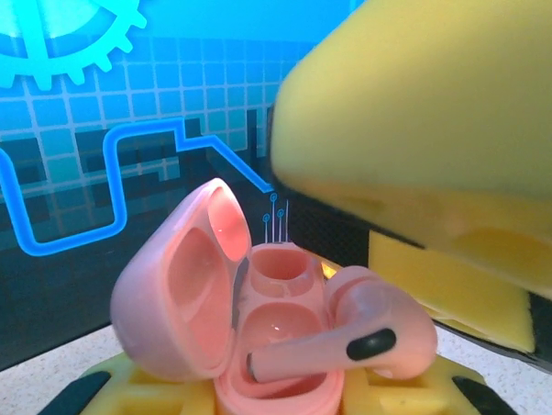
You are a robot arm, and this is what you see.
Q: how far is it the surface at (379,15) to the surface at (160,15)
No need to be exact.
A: 51 centimeters
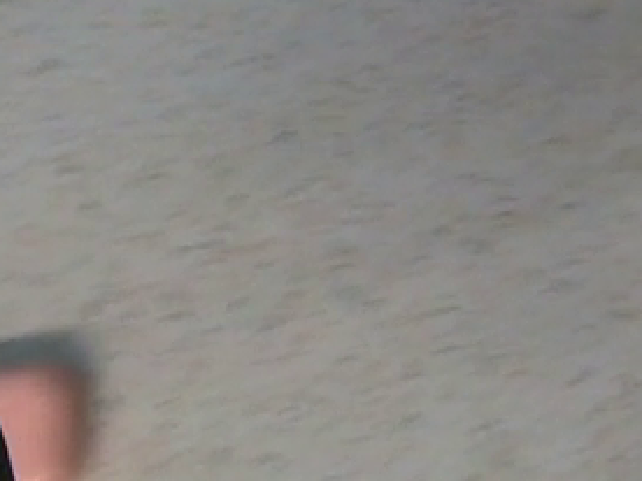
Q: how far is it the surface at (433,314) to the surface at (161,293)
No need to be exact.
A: 9 centimeters
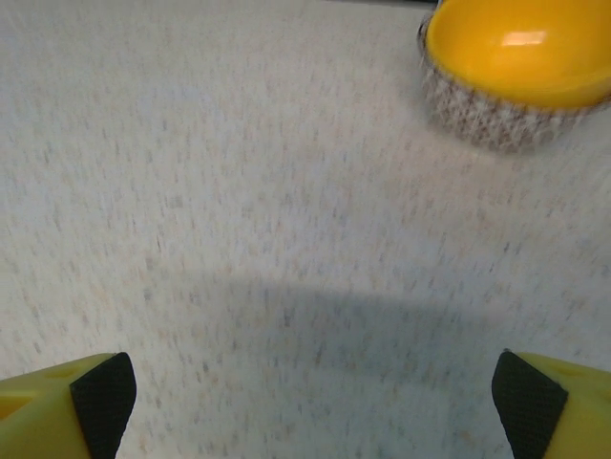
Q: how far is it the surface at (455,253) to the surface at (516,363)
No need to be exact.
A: 13 centimeters
